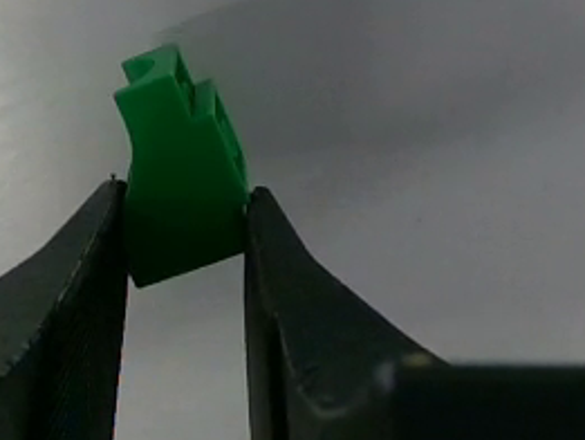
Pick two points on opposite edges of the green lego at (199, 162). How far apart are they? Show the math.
Actual size ≈ 1.7 cm
Endpoints: (131, 167), (242, 160)
Size in the image = √((242 − 131)² + (167 − 160)²) = 111 px
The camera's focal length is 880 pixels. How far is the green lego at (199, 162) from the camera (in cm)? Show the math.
Distance = focal length × actual size ÷ size in the image = 880 × 1.7 ÷ 111 = 13.5 cm
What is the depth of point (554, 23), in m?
0.157
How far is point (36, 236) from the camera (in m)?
0.164
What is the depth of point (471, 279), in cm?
17.8
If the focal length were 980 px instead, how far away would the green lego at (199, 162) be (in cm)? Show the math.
Distance = focal length × actual size ÷ size in the image = 980 × 1.7 ÷ 111 = 15.0 cm
